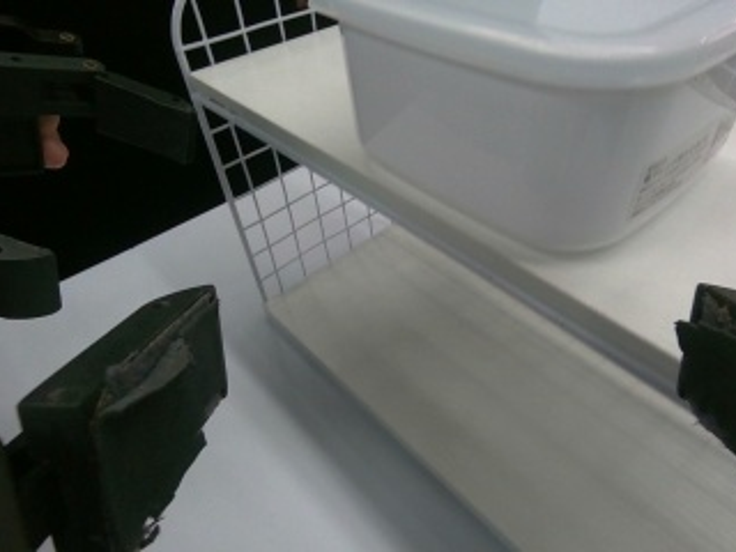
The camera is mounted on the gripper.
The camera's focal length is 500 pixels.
> Tell which is farther away: the point at x=373, y=24 or the point at x=523, y=433.
the point at x=523, y=433
> Estimate depth: the point at x=465, y=63. Use centimetres. Spell it out.
thirteen centimetres
> Find the depth of the point at x=17, y=95. Use centimetres. Spell it out.
nineteen centimetres
